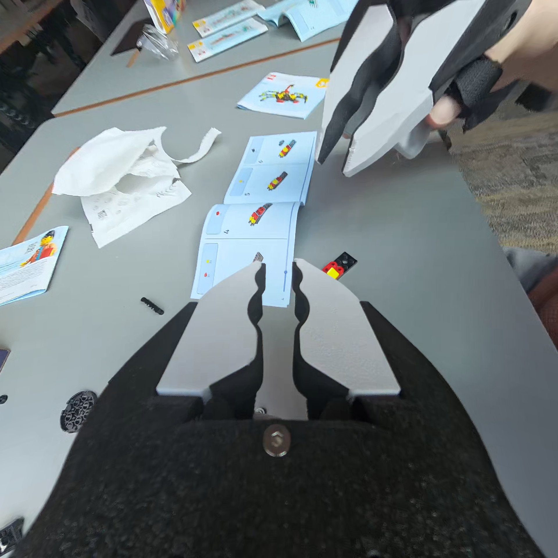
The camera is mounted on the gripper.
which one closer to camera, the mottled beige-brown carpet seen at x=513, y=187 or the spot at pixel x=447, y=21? The spot at pixel x=447, y=21
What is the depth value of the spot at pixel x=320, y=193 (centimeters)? 27.1 centimeters
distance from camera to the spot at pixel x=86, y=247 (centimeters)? 30.8 centimeters
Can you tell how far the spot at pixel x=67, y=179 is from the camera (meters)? 0.295 meters
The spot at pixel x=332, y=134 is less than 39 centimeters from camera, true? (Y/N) Y
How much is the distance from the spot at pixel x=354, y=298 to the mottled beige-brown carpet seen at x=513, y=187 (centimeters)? 143.4 centimeters
